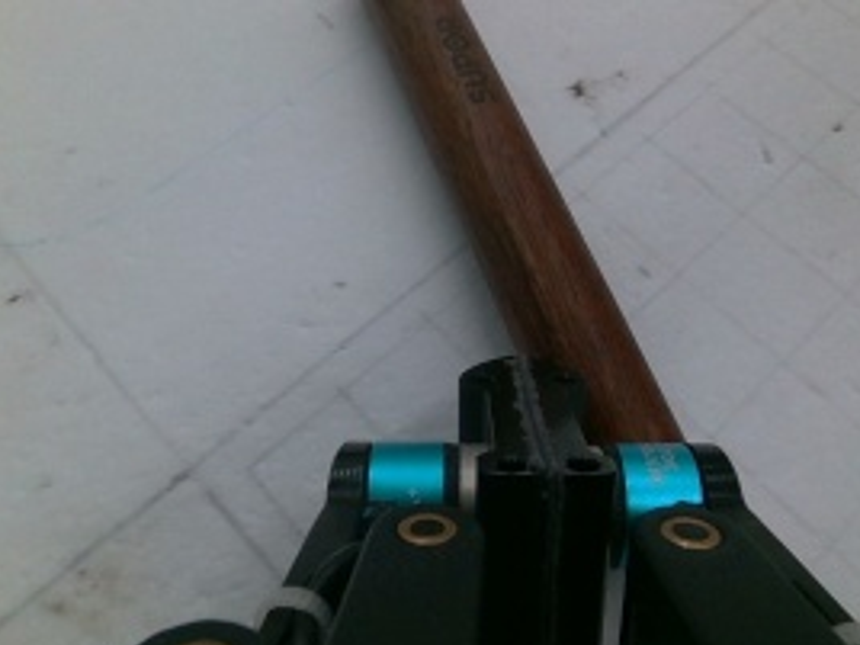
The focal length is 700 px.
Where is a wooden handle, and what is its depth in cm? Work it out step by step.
Location: (524, 226)
Edges: (479, 244), (562, 202)
Span in pixels = √((562 - 479)² + (244 - 202)²) = 93 px
True span ≈ 1.3 cm
Distance from the camera = focal length · true span / span in pixels = 700 · 1.3 / 93 = 9.8 cm
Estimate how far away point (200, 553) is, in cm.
10.7
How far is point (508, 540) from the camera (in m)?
0.08
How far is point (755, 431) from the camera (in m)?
0.12
